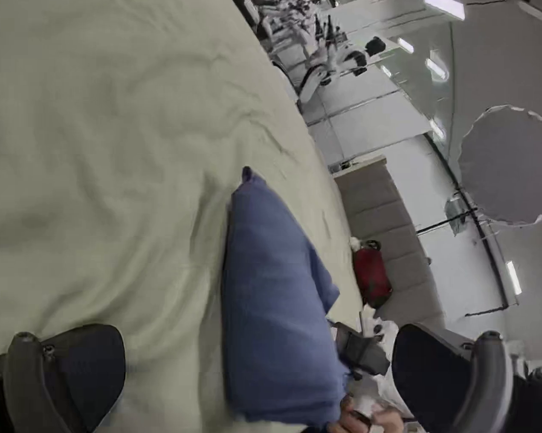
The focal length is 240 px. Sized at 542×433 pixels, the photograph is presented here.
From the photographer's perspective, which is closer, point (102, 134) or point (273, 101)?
point (102, 134)

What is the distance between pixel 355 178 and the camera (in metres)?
1.446

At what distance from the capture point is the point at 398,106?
115.02 inches

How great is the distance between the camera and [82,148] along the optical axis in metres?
0.088

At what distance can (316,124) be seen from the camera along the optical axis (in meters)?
3.535

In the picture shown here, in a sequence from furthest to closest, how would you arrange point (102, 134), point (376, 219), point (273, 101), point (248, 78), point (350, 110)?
point (350, 110), point (376, 219), point (273, 101), point (248, 78), point (102, 134)

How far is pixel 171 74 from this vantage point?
178 millimetres

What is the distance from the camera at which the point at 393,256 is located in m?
1.103

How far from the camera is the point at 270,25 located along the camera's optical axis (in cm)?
395.6

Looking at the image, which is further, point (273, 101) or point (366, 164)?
point (366, 164)

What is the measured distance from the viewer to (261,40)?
3883 mm

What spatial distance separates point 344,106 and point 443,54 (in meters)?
5.633

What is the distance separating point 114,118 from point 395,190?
1.419 m

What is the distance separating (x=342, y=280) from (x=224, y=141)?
1.758 ft

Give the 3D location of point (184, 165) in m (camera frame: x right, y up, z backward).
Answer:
(-0.061, 0.036, -0.160)

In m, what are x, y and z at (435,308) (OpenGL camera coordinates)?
(0.745, -0.417, -0.888)

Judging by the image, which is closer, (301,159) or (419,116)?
(301,159)

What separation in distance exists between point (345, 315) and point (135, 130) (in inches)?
22.63

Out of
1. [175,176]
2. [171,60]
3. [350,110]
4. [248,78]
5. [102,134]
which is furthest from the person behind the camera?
[350,110]

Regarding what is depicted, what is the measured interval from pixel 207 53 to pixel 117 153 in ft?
0.800

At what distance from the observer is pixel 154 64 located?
0.521 feet

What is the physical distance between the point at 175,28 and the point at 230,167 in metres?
0.185

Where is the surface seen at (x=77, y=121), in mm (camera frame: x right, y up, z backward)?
(-93, 45, -86)
